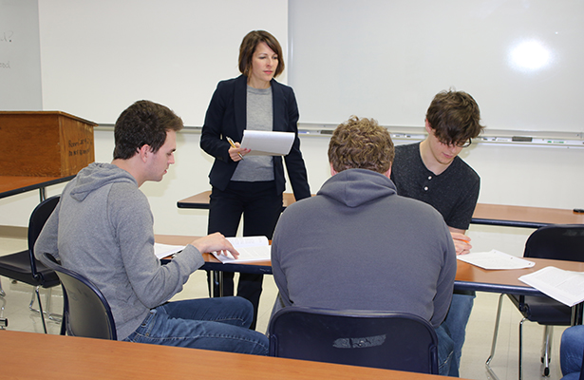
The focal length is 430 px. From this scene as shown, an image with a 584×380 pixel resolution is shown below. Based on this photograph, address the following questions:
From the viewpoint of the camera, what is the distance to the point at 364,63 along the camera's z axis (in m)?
3.54

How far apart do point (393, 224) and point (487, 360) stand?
1.62 m

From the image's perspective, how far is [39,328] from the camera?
2.57 meters

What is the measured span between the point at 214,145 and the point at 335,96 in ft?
5.55

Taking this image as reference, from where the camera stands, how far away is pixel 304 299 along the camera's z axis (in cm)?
102

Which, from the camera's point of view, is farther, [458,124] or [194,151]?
[194,151]

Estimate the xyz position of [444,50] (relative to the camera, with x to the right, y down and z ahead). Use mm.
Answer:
(1202, -1094, 3377)

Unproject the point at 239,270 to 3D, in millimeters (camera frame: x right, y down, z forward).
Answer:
(-190, 292, 1564)

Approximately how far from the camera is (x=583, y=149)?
3.28 m

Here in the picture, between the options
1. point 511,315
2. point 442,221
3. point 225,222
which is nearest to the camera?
point 442,221

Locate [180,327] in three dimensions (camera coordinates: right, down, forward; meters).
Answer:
(-0.34, 0.42, 1.33)

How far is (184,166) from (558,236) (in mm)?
3112

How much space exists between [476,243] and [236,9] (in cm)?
285

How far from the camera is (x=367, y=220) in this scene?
1.01 m

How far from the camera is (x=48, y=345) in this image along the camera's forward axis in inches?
34.3

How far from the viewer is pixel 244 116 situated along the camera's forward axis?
7.54 ft

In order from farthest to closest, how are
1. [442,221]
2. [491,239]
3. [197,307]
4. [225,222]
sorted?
[491,239] > [225,222] > [197,307] > [442,221]

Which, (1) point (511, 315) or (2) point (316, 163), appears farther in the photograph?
(2) point (316, 163)

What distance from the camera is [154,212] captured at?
166 inches

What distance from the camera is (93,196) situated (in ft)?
3.92

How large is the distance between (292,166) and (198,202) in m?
0.70

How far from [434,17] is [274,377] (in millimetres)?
3290

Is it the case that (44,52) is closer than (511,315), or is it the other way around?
(511,315)
